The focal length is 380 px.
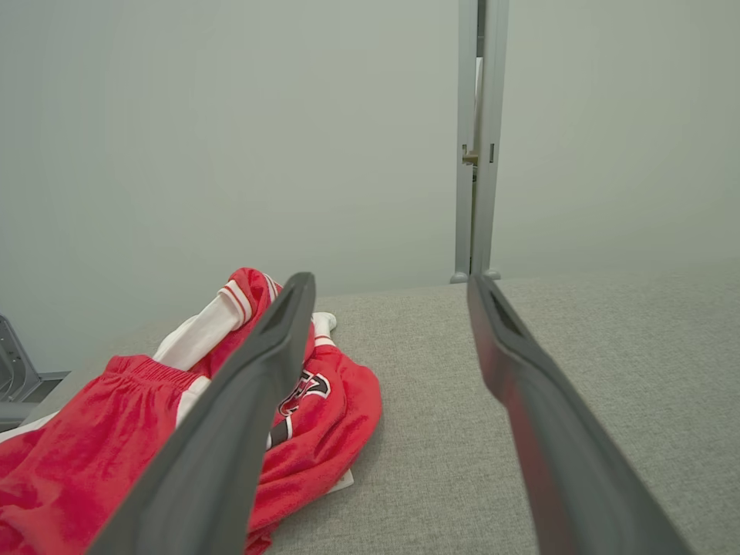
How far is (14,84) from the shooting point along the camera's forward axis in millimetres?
611

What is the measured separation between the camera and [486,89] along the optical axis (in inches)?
25.58

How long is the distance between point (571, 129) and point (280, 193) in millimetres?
561

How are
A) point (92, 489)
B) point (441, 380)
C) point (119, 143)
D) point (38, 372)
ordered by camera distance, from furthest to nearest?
point (38, 372) → point (119, 143) → point (441, 380) → point (92, 489)

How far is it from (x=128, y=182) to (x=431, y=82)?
580 mm

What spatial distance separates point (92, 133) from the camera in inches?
25.71

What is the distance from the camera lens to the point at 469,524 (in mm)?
217

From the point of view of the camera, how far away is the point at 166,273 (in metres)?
0.774

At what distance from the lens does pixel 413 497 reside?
233mm

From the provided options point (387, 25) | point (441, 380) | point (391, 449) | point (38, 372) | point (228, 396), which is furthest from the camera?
point (38, 372)

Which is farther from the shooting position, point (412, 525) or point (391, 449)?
point (391, 449)

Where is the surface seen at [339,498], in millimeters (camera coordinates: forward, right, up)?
(237, -19, -137)

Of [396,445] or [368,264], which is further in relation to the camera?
[368,264]

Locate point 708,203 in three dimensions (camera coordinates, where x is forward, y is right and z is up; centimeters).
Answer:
(75.7, 71.7, 15.6)

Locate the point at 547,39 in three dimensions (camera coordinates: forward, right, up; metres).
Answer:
(0.618, 0.305, 0.409)

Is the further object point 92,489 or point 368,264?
point 368,264

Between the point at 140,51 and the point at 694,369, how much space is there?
33.18 inches

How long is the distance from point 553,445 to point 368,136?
0.677 m

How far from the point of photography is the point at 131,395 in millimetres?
226

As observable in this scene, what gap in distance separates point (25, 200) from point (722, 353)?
1.058 meters

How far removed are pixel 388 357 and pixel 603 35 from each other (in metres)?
0.681

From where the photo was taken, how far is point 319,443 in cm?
23.3

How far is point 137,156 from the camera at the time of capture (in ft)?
2.213
